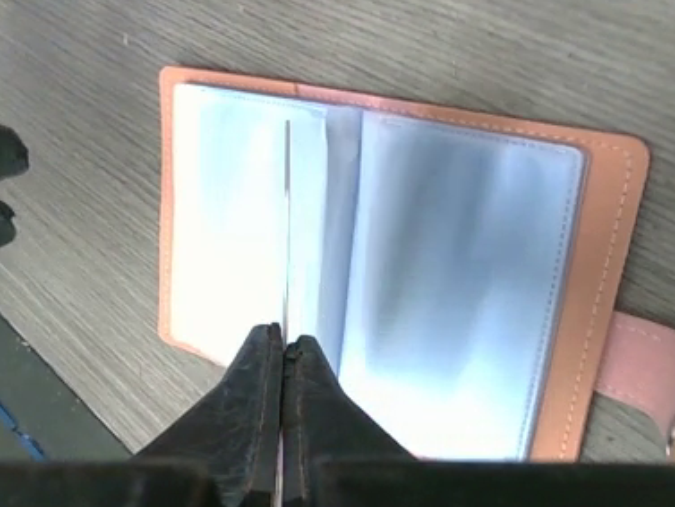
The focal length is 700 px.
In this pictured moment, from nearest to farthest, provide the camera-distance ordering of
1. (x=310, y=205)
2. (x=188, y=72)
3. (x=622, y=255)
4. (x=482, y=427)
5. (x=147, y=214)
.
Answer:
(x=622, y=255)
(x=482, y=427)
(x=310, y=205)
(x=188, y=72)
(x=147, y=214)

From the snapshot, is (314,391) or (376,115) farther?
(376,115)

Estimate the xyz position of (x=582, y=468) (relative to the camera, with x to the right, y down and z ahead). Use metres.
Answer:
(0.012, 0.011, 0.035)

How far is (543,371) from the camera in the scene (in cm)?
18.0

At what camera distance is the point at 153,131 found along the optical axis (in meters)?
0.258

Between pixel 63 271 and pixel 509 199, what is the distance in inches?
8.74

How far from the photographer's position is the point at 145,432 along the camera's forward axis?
0.997 feet

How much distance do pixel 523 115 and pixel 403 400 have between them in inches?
3.39

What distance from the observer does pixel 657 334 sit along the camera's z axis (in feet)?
0.534

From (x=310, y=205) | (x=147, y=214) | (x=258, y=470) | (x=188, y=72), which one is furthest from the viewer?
(x=147, y=214)

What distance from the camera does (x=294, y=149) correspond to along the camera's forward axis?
8.26 inches

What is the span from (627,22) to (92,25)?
0.197 m

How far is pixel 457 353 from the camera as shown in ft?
0.628

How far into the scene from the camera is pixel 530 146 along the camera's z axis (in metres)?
0.171

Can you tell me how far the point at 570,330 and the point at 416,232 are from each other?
47 millimetres

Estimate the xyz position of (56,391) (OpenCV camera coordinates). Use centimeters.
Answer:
(-14.2, 7.0, 34.4)

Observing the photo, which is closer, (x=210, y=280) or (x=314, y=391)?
(x=314, y=391)

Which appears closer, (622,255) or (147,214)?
(622,255)

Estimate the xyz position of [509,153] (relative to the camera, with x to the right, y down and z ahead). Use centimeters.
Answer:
(4.2, -2.4, 17.4)

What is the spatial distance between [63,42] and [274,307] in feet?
0.483

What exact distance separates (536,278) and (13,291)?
0.278 m

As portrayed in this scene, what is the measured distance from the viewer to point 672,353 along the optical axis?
16.0cm

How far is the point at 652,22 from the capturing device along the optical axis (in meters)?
0.152
